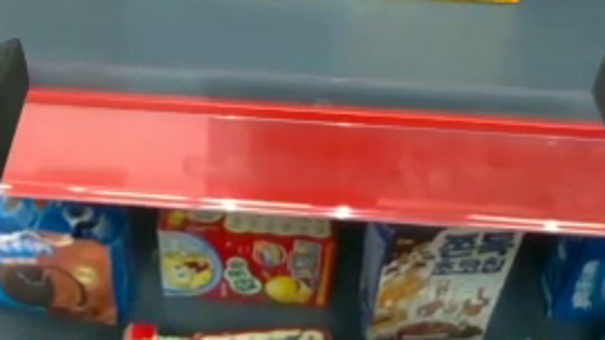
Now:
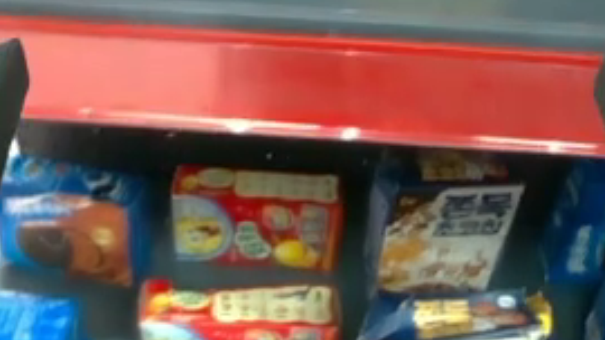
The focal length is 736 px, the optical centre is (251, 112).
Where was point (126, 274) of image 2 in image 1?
[110, 312]
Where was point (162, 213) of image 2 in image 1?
[147, 249]
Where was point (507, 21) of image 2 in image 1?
[517, 88]
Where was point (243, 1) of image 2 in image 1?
[219, 63]
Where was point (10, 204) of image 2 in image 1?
out of view
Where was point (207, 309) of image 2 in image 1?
out of view
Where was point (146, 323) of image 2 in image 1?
out of view
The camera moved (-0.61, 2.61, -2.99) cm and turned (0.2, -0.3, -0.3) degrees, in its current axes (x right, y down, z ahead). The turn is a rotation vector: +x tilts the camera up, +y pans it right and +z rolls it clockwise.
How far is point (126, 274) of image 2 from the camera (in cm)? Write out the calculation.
Same point in image 1: (110, 312)
Lens distortion: small
Without the rotation = (110, 312) rotated by (-0.2, 0.3, 0.3) degrees = (113, 314)
Parallax in y = 314 − 274 = 40 px
Pixels from centre = 314 − 112 = 202 px
Depth = (focal length × move down − pixels from centre × move ahead) / parallax = (736 × 2.61 − 202 × (-2.99)) / 40 = (1920.96 − (-603.98)) / 40 = 2524.94 / 40 = 63.1 cm
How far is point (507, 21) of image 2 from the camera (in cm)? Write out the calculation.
Same point in image 1: (517, 88)
Lens distortion: small
Without the rotation = (517, 88) rotated by (-0.2, 0.3, 0.3) degrees = (521, 92)
Parallax in y = 92 − 21 = 71 px
Pixels from centre = 92 − 112 = -20 px
Depth = (focal length × move down − pixels from centre × move ahead) / parallax = (736 × 2.61 − (-20) × (-2.99)) / 71 = (1920.96 − 59.8) / 71 = 1861.16 / 71 = 26.2 cm
